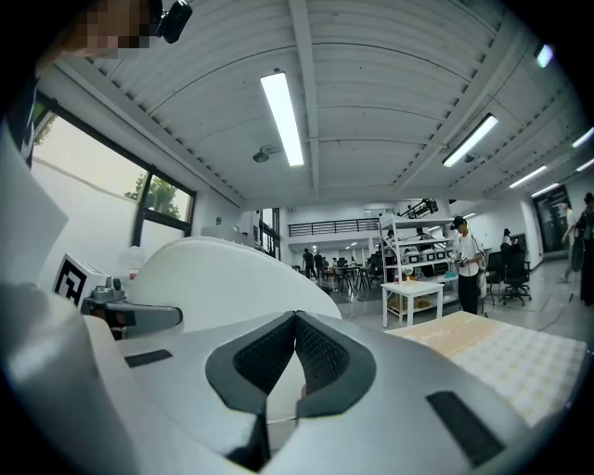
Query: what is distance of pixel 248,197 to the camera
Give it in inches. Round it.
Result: 122 in, roughly.
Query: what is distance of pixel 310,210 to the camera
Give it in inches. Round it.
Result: 183 in, roughly.
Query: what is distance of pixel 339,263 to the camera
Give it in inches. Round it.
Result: 169 in, roughly.
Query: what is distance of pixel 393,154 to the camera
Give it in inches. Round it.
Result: 72 in, roughly.
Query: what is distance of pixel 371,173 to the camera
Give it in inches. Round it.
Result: 94 in, roughly.
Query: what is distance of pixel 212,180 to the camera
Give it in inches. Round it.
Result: 82 in, roughly.
